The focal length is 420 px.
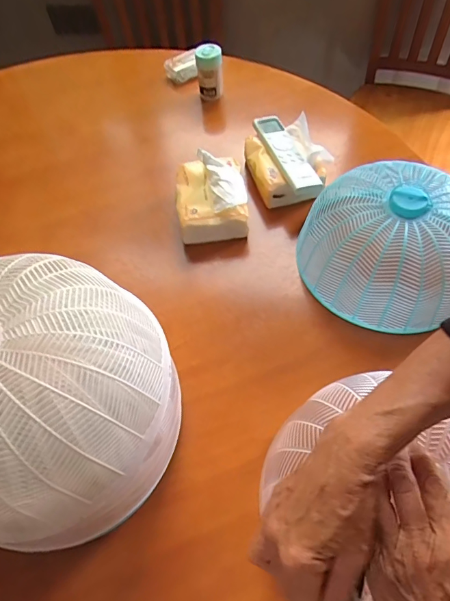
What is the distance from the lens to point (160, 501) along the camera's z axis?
1.415 feet

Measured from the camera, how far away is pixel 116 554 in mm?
405

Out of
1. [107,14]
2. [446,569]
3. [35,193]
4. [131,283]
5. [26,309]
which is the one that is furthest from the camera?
[107,14]

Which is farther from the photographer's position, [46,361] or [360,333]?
[360,333]

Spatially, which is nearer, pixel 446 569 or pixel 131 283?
pixel 446 569

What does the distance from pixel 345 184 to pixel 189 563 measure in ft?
1.52

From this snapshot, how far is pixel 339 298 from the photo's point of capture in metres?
0.52

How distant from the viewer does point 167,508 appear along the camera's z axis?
0.43 m

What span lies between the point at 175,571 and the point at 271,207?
0.48 meters

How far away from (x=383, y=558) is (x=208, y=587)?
0.635ft

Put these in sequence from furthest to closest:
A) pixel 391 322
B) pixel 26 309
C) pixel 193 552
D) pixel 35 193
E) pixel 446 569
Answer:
pixel 35 193, pixel 391 322, pixel 193 552, pixel 26 309, pixel 446 569

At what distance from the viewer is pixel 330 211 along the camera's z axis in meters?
0.52

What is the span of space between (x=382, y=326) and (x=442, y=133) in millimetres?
969

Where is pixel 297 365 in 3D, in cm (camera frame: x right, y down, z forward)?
(8.7, 7.9, 50.0)

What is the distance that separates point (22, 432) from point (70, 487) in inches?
2.47

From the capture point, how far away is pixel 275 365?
0.50m

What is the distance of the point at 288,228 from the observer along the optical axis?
0.66 metres

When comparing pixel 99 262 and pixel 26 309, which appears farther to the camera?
pixel 99 262

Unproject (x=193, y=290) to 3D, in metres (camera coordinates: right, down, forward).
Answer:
(-0.043, -0.014, 0.571)

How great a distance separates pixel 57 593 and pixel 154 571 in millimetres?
91

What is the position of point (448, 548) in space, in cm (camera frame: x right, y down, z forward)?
(14.3, 15.9, 26.6)

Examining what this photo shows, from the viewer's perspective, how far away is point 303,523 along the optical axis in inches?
10.71

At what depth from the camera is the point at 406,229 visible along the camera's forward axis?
479 mm
